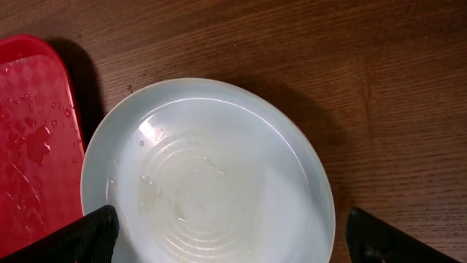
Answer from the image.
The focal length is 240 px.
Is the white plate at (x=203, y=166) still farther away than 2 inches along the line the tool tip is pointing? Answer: Yes
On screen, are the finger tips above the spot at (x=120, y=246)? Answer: Yes
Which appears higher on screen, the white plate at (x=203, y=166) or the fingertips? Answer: The white plate at (x=203, y=166)
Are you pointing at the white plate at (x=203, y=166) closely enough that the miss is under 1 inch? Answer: No
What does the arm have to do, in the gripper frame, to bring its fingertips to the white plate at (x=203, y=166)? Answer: Left: 0.9 inches, then down: 1.1 inches, then forward: 3.1 inches
